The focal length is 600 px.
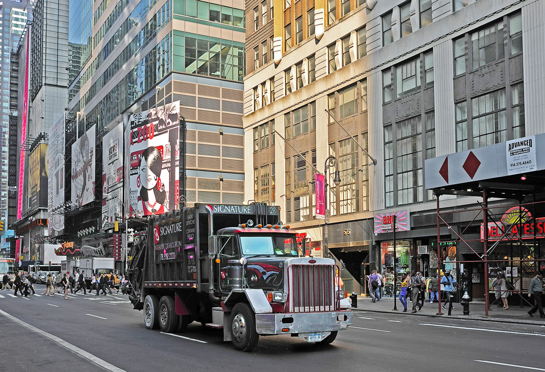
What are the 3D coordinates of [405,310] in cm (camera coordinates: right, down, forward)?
(602, 564, 2741)

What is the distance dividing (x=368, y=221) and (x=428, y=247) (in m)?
5.42

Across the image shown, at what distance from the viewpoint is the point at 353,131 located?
41.6 m

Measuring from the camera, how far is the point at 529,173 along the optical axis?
23109 mm

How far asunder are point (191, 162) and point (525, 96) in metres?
42.0

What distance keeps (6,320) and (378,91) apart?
2648cm

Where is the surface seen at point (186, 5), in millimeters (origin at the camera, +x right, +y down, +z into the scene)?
(-9694, -20373, 68188)

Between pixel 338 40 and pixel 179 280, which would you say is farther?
pixel 338 40

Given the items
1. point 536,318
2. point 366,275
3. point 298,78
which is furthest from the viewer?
point 298,78

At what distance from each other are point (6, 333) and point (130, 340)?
4.31 metres

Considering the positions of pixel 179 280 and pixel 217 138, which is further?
pixel 217 138

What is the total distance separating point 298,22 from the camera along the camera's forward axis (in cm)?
4909

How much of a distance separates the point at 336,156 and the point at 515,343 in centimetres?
2893

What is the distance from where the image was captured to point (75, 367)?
11211mm

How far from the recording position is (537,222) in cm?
2667

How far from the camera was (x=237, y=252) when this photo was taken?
14.5 meters

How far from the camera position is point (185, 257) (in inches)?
645

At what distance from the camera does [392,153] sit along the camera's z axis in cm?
3797

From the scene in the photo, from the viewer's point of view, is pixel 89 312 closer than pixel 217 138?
Yes

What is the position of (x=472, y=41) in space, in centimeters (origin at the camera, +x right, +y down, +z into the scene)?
(1084, -787, 3278)

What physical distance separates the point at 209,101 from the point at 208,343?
5510 centimetres

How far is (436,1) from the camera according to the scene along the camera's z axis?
115ft

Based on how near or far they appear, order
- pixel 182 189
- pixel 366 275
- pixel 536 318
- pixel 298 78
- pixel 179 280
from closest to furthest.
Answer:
1. pixel 179 280
2. pixel 536 318
3. pixel 366 275
4. pixel 298 78
5. pixel 182 189
